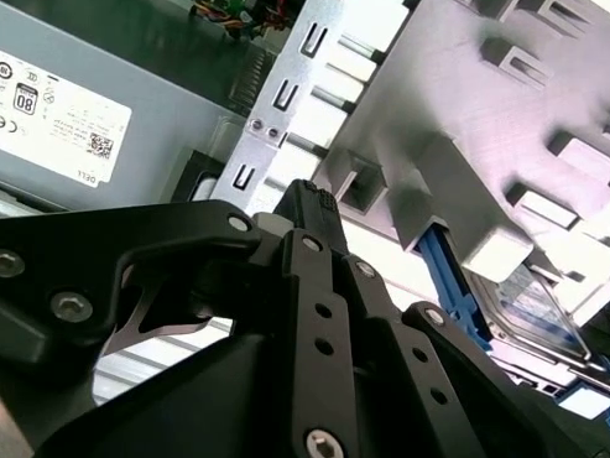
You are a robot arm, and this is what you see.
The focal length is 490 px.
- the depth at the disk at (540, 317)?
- The camera is 32.2 centimetres from the disk at (540, 317).
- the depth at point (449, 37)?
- The camera is 33.6 centimetres from point (449, 37).
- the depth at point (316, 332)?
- The camera is 8.7 centimetres from point (316, 332).
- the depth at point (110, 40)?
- The camera is 20.2 centimetres from point (110, 40).
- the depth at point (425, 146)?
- The camera is 37.5 centimetres from point (425, 146).
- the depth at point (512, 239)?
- The camera is 25.2 centimetres from point (512, 239).
